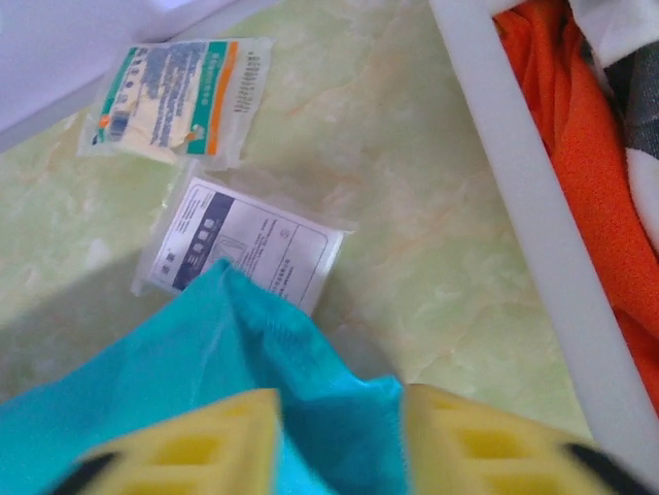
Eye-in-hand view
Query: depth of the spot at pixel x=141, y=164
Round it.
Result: ~27 cm.
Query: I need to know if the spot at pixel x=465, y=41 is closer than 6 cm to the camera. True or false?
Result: False.
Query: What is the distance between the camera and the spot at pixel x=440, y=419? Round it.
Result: ~7 cm.
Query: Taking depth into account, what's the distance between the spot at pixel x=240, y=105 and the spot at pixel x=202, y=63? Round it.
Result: ~5 cm.
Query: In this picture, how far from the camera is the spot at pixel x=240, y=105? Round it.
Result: ~25 cm.
